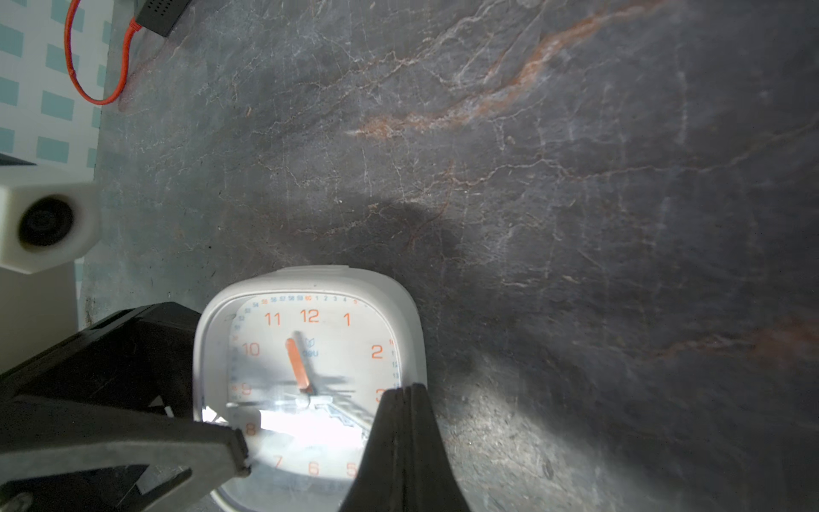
[request] Which way, and how far, should the hand shift sideways to be centered on the white alarm at (311, 336)? Round it. Don't use digits.
[reply] Left: four centimetres
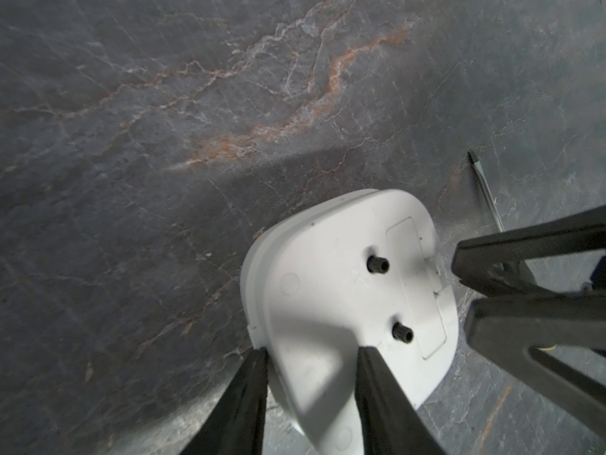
[request] Which way, and how far, should the hand shift sideways to be centered on the small black knob at (377, 264)? Round it. Don't use digits.
[reply] Right: three centimetres
